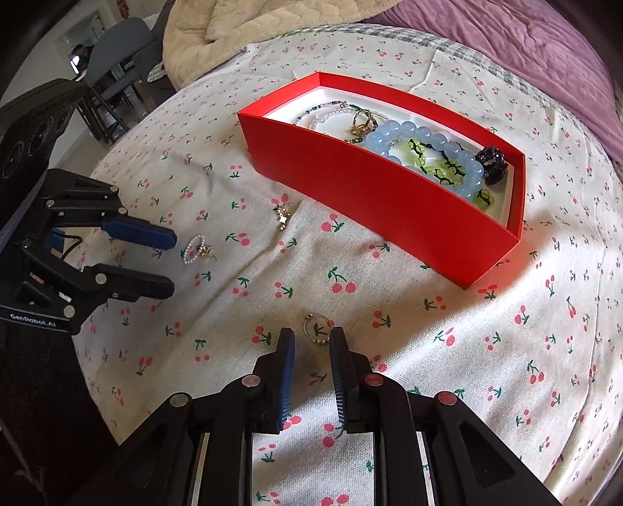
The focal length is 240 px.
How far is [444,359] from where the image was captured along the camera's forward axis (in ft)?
0.36

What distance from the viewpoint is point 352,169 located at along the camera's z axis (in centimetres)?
11.4

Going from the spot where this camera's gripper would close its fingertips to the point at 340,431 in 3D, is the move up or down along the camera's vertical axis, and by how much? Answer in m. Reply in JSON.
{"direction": "down", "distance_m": 0.043}

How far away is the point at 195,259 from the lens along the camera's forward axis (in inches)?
6.15

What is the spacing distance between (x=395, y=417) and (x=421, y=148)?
141 mm

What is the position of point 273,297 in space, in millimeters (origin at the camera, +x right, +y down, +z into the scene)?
(-23, 14, 140)

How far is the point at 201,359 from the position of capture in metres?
0.12

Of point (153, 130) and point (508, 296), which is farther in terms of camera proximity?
point (153, 130)

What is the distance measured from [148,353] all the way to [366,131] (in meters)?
0.21

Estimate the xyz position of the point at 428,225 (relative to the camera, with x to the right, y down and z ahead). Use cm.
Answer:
(5.9, -2.5, 11.0)

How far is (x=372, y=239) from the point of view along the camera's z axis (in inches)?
5.79

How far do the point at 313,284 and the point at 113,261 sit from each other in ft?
0.59

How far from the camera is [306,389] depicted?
0.362 feet

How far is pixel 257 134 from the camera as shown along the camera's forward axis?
0.14 m

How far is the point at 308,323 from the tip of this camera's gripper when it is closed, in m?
0.01

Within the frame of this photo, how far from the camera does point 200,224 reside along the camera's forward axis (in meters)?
0.17

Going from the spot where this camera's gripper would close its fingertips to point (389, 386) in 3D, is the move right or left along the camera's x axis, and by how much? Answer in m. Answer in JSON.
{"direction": "right", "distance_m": 0.025}

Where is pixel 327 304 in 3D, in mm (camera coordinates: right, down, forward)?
(9, 17, 137)

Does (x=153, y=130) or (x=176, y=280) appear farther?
(x=153, y=130)

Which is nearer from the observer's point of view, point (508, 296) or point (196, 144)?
point (508, 296)

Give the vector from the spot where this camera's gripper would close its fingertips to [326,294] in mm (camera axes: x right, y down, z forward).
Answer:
(7, -25, 10)

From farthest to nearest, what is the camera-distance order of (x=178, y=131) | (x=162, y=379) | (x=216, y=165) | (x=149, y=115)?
(x=149, y=115) → (x=178, y=131) → (x=216, y=165) → (x=162, y=379)

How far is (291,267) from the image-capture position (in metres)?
0.15

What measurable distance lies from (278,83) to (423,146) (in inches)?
9.62

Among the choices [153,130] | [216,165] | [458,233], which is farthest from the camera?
[153,130]

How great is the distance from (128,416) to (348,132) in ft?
0.83
